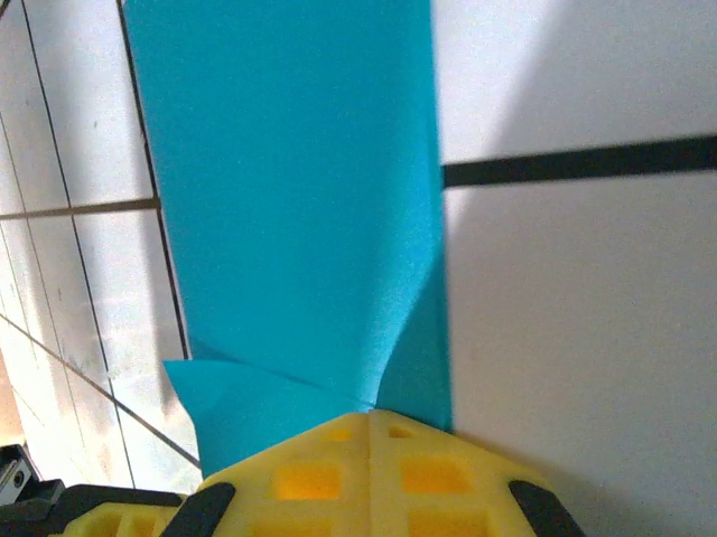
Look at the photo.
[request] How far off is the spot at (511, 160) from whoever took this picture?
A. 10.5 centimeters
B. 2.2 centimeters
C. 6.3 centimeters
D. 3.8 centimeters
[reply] C.
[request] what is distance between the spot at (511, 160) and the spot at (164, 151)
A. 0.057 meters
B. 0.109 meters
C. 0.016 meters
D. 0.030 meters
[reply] B.
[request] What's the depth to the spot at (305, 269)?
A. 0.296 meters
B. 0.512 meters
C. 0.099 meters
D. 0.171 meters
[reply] C.
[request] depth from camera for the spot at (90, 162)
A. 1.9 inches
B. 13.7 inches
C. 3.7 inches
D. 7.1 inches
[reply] D.
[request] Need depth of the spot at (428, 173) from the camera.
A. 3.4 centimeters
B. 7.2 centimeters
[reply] B.
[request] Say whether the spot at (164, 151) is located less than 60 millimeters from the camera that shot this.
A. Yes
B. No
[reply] B.
